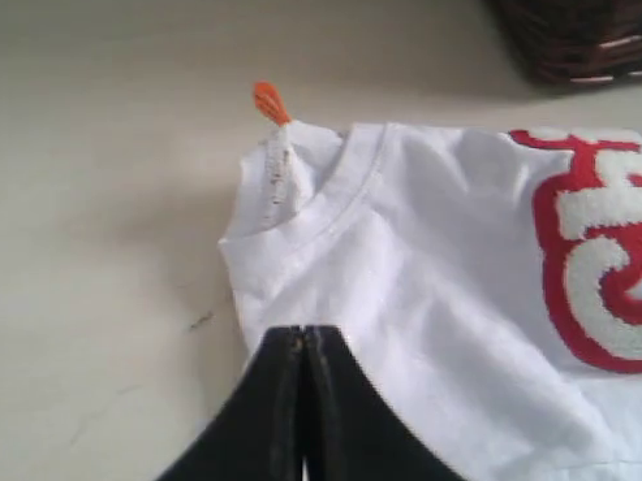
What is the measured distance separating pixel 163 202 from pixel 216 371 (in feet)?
0.38

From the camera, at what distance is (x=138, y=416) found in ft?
1.03

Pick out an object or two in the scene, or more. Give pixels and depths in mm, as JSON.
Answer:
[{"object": "shirt", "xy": [443, 272], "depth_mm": 329}]

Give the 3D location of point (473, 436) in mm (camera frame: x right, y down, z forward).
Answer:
(67, 86, 293)

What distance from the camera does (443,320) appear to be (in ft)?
1.04

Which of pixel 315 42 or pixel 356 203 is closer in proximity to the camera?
pixel 356 203

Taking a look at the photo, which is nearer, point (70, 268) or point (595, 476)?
point (595, 476)

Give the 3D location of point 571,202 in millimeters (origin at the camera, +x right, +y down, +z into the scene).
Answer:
(118, -18, 308)

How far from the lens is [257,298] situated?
324 mm

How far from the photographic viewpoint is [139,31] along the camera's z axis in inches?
18.74

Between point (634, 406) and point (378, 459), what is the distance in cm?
26.3

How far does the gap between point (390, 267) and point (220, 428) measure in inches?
9.92

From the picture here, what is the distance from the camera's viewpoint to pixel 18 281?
1.168 feet

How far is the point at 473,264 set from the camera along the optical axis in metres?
0.33

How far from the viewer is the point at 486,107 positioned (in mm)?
421

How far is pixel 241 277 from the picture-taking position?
0.33 metres

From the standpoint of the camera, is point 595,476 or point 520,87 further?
point 520,87

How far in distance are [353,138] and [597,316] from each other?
14.3cm
